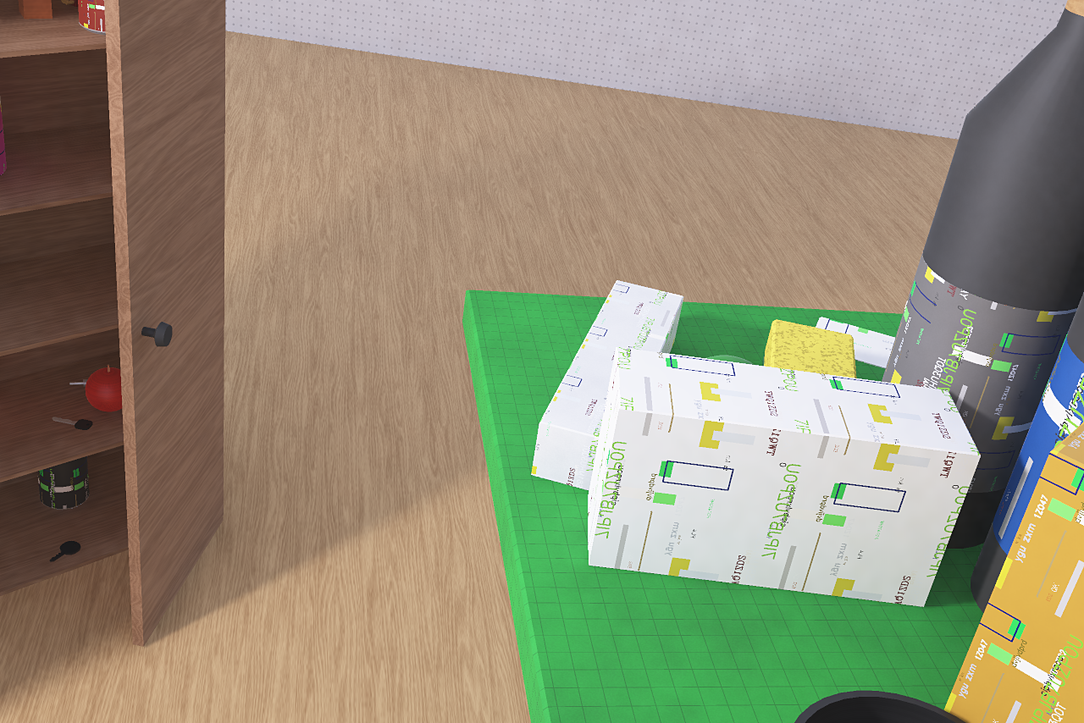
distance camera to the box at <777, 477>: 613 mm
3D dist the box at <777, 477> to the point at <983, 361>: 131 mm
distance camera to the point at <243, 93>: 3332 mm
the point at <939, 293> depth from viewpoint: 647 mm
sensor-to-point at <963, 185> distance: 625 mm
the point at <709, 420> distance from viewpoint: 598 mm
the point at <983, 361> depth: 642 mm
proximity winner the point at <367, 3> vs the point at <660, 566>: the point at <660, 566>
